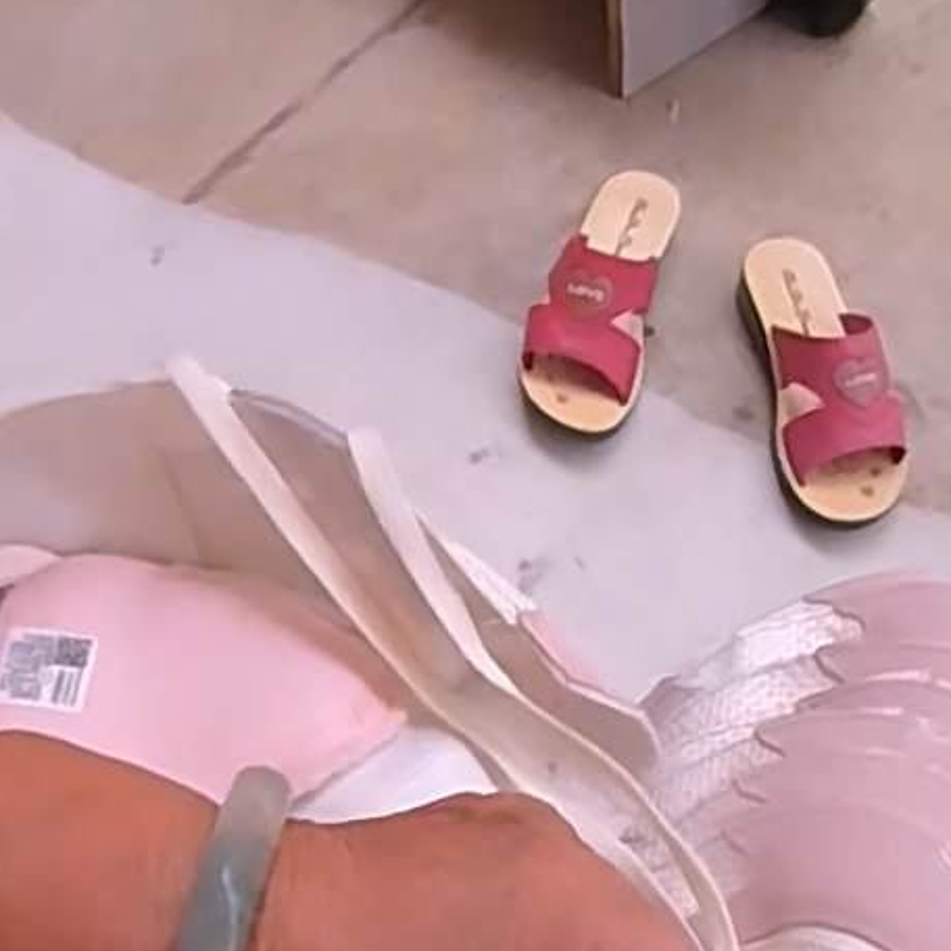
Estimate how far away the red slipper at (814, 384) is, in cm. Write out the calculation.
Opposite edges: (795, 239), (857, 527)
Actual size across the view ≈ 20.5 cm
Apparent size = √((857 − 795)² + (527 − 239)²) = 295 px
Focal length ≈ 1230 px
Distance from the camera = focal length × actual size / apparent size = 1230 × 20.5 / 295 = 85.5 cm
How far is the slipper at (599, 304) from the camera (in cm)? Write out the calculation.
Opposite edges: (627, 172), (567, 431)
Actual size across the view ≈ 19.4 cm
Apparent size = √((627 − 567)² + (431 − 172)²) = 266 px
Distance from the camera = focal length × actual size / apparent size = 1230 × 19.4 / 266 = 89.7 cm
